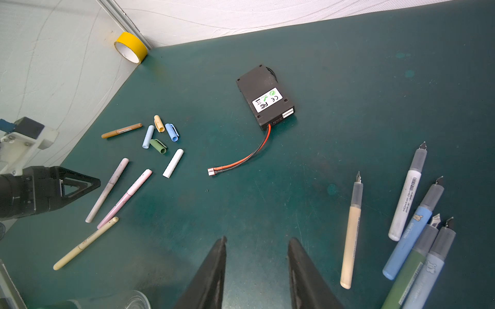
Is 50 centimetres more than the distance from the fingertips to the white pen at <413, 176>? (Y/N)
Y
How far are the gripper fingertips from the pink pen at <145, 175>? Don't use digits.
Thirty-five centimetres
